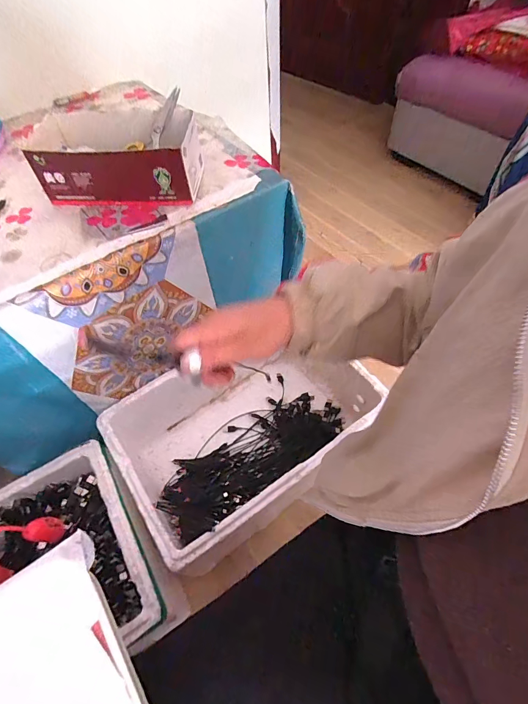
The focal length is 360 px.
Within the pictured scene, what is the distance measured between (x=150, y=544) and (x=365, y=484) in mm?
446

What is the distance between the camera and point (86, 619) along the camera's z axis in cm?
31.6

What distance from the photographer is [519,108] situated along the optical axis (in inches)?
49.28

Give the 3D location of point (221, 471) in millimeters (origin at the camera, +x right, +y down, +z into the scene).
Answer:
(-90, 254, 774)

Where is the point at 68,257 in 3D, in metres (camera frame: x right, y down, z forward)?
(-0.299, -0.144, 0.555)

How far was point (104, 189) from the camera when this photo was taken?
1.969ft

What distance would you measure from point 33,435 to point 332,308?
24.57 inches

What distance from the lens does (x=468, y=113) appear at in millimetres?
1275

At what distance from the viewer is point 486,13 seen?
126.8cm

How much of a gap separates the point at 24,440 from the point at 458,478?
715 millimetres

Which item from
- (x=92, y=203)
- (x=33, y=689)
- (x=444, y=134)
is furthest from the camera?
(x=444, y=134)

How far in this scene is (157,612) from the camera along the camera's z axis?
0.562 m

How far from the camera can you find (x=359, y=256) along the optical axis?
4.258 ft

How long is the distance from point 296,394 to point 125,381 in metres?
0.427

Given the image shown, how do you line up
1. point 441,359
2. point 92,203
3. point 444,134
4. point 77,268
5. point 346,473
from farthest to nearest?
1. point 444,134
2. point 92,203
3. point 77,268
4. point 346,473
5. point 441,359

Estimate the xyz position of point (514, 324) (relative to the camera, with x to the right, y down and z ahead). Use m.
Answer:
(0.138, -0.015, 0.200)

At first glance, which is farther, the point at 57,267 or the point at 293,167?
the point at 293,167

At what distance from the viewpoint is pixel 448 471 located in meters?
0.226

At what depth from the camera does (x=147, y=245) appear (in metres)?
0.566

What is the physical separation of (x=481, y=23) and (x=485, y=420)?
1.704m

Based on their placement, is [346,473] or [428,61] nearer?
[346,473]

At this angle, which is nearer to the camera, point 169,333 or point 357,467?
point 357,467

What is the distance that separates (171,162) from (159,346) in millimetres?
345
